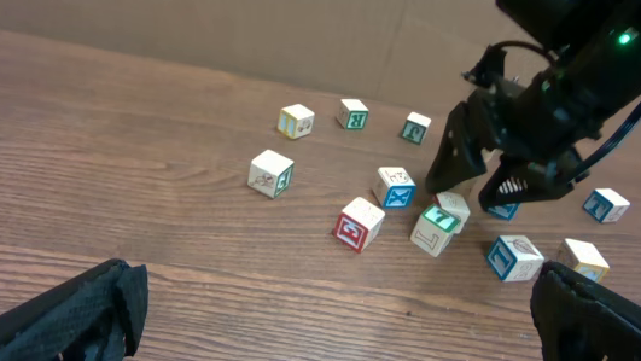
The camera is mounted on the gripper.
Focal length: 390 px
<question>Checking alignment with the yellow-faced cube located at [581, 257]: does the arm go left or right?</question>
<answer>Right.</answer>
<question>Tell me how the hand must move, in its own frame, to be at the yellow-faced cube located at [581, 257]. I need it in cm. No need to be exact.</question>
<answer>Right 23 centimetres / down 18 centimetres / forward 20 centimetres.</answer>
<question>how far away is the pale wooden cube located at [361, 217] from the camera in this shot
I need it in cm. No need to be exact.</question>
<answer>33 centimetres.</answer>
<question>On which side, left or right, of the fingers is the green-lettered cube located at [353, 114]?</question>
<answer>Right.</answer>
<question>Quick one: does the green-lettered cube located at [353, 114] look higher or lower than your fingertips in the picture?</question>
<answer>Higher.</answer>
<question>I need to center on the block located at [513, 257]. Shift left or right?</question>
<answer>Right.</answer>
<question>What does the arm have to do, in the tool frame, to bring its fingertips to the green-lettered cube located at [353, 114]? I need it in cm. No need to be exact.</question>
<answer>Right 4 centimetres / down 12 centimetres / forward 41 centimetres.</answer>
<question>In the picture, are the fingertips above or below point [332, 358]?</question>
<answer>Above.</answer>
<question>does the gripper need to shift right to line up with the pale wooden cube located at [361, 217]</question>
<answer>Yes.</answer>
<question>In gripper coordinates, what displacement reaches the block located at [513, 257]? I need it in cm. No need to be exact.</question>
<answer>Right 16 centimetres / down 16 centimetres / forward 19 centimetres.</answer>
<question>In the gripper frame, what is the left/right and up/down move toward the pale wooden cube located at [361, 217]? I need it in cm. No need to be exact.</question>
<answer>Right 3 centimetres / down 13 centimetres.</answer>
